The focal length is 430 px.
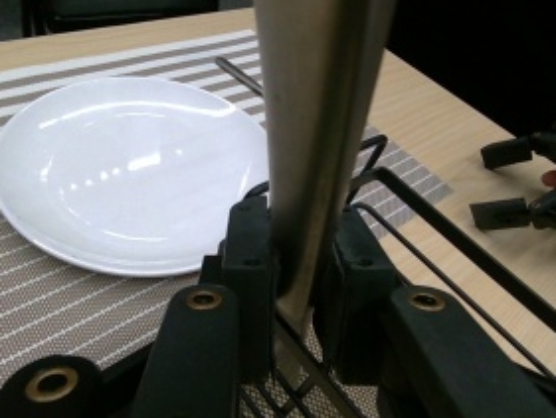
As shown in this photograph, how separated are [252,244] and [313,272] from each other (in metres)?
0.01

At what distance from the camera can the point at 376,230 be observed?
0.34 m

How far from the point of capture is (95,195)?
0.937 feet

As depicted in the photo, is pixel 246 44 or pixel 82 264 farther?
pixel 246 44

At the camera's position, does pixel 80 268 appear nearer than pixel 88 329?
No

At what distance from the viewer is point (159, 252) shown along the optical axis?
26.4 cm

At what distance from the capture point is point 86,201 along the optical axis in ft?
0.92

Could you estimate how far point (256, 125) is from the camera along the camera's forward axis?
1.169 ft

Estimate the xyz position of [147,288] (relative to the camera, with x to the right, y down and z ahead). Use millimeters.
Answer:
(-79, 47, 254)

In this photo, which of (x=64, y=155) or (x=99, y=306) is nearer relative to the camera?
(x=99, y=306)

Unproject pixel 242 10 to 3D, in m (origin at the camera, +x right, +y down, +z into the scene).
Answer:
(-0.046, -0.251, 0.545)

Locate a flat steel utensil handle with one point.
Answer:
(321, 96)

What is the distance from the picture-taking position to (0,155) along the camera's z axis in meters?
0.27

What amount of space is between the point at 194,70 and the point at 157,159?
0.14 m

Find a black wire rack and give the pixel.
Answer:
[469, 252]

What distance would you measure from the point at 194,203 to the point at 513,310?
0.788ft

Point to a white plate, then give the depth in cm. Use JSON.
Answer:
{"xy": [123, 175], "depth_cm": 30.3}

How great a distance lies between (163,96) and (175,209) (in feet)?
0.40

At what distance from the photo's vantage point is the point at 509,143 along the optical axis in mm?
415

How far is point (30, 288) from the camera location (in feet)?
0.77
